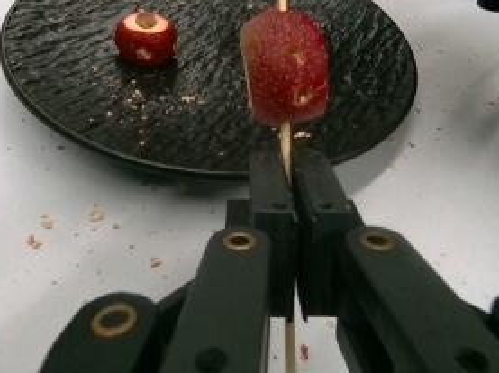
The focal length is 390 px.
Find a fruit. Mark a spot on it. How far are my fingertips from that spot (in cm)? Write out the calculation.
Where the fingertips would meet: at (278, 183), depth ~ 11.4 cm
Fruit: at (145, 31), depth ~ 18.6 cm
Forward = object depth - fingertip depth = 18.6 - 11.4 = 7.2 cm
Right of the fingertips ~ -5.7 cm
Down from the fingertips ~ -6.7 cm
Total distance = sqrt(forward**2 + right**2 + down**2) = sqrt(7.2**2 + (-5.7)**2 + (-6.7)**2) = 11.4 cm
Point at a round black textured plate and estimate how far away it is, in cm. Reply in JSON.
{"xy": [164, 116], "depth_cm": 16.9}
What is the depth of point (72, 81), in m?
0.17
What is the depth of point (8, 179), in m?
0.15
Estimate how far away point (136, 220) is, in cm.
14.8
